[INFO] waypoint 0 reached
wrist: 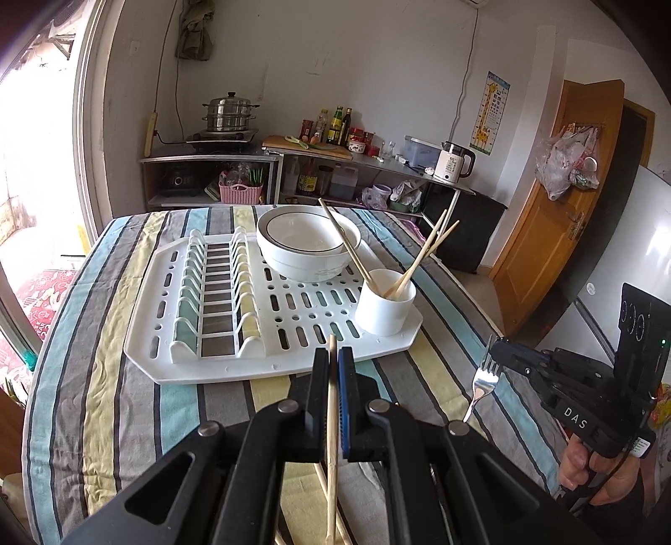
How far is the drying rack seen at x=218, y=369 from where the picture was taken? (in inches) approx. 9.5 inches
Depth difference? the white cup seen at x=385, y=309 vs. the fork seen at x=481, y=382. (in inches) approx. 4.8 inches
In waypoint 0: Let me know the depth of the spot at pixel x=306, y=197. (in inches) approx. 59.5 inches
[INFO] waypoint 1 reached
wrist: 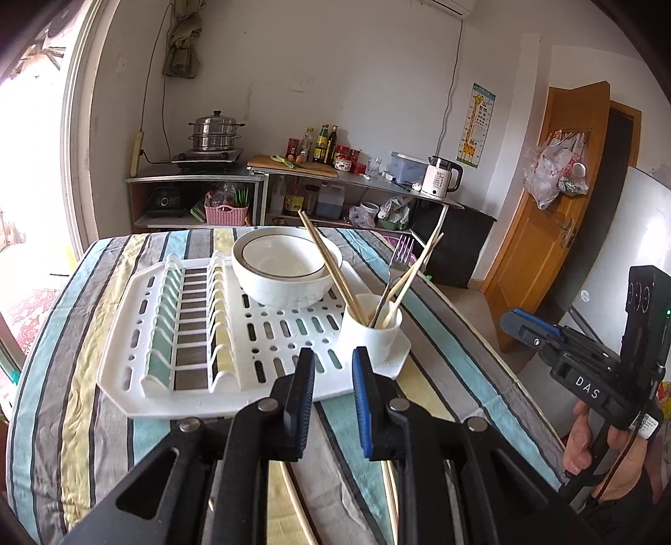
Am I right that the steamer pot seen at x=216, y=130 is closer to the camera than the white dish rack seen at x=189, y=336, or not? nope
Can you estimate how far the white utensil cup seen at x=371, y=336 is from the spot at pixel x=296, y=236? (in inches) approx. 8.2 inches
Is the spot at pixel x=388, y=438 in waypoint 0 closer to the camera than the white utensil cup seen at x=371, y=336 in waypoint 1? yep
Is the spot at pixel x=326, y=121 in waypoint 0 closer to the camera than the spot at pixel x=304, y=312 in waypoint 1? nope
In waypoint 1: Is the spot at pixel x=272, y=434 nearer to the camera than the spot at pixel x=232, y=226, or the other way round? the spot at pixel x=272, y=434
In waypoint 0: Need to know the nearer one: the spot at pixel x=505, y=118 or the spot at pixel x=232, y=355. the spot at pixel x=232, y=355
